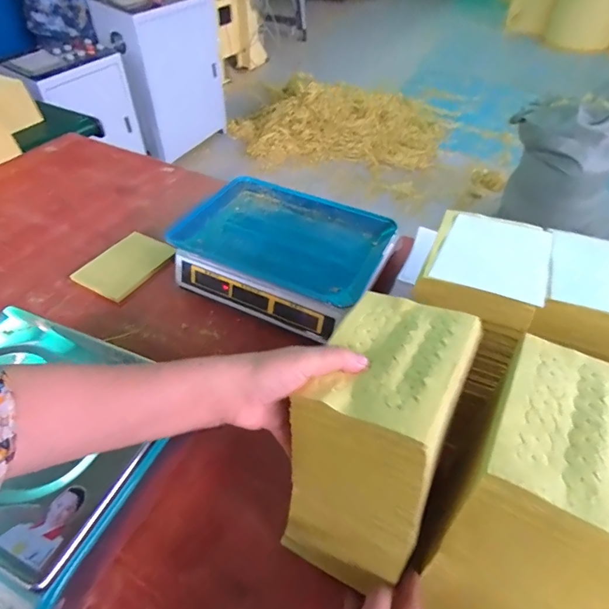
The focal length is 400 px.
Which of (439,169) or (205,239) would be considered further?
(439,169)

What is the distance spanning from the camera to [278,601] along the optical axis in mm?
410

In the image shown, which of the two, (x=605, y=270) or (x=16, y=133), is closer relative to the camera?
(x=605, y=270)

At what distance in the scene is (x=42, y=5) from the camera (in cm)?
205.6

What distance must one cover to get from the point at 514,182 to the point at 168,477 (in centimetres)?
216.7

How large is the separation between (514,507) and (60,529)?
0.376 meters

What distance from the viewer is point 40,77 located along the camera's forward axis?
5.716 ft

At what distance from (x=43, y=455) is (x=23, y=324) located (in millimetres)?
300

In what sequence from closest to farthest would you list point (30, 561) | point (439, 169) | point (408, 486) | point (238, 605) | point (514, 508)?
point (514, 508) → point (408, 486) → point (30, 561) → point (238, 605) → point (439, 169)

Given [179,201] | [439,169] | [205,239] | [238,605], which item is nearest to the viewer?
[238,605]

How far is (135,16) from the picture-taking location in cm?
207.2

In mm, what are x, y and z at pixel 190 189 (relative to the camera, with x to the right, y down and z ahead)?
(-271, -276, 959)

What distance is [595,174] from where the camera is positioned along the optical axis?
1802 mm

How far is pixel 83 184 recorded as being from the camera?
0.924 meters

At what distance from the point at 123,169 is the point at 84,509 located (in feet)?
2.803

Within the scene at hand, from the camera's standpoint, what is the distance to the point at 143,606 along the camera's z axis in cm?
40.1

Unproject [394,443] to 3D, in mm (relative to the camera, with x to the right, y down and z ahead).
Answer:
(66, 103, 296)

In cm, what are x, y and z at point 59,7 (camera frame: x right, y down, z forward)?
(-125.5, -151.8, 205.6)

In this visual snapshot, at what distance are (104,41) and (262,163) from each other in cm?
103.7

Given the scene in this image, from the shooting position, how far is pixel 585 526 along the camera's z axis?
0.836 ft

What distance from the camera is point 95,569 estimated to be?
0.400 meters

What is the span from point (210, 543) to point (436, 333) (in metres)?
0.336

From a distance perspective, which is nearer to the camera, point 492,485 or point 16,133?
point 492,485
